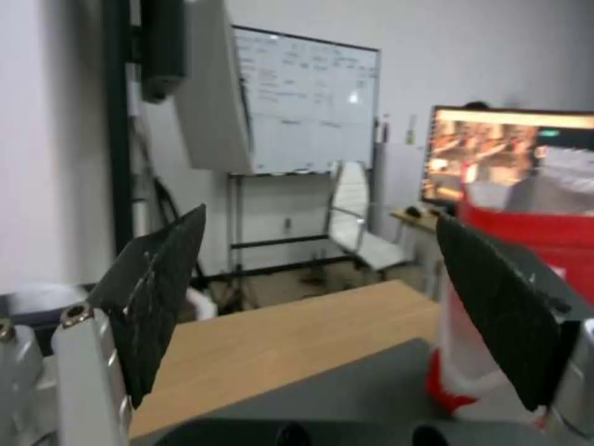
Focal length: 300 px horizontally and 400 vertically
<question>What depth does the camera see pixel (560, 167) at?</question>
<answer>around 0.54 meters</answer>
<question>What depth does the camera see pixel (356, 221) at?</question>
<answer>around 2.45 meters</answer>
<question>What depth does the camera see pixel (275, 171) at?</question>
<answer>around 2.91 meters</answer>
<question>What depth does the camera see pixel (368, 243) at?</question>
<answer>around 2.59 meters</answer>
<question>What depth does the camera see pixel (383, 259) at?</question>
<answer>around 2.32 meters</answer>
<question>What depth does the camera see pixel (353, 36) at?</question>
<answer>around 3.06 meters</answer>
